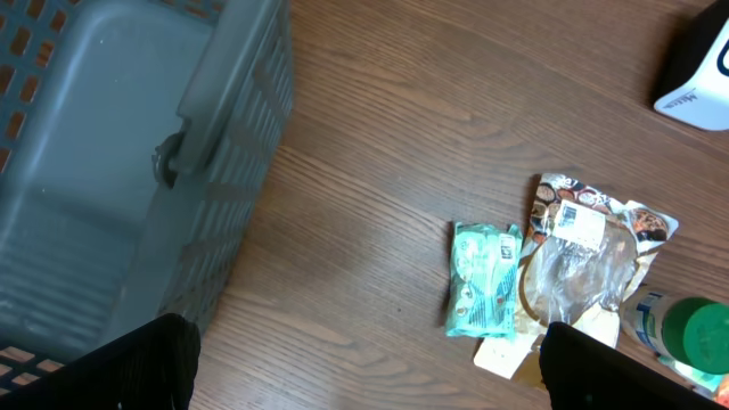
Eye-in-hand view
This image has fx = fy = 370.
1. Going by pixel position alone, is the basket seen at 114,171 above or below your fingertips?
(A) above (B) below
(A) above
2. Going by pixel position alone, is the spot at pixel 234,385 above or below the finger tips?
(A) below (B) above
(A) below
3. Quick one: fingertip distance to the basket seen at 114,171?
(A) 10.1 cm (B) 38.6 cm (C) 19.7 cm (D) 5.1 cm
(B) 38.6 cm
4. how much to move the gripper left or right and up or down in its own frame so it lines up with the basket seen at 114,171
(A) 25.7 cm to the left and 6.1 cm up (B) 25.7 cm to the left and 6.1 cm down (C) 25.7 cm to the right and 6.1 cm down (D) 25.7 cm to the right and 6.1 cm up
(B) 25.7 cm to the left and 6.1 cm down
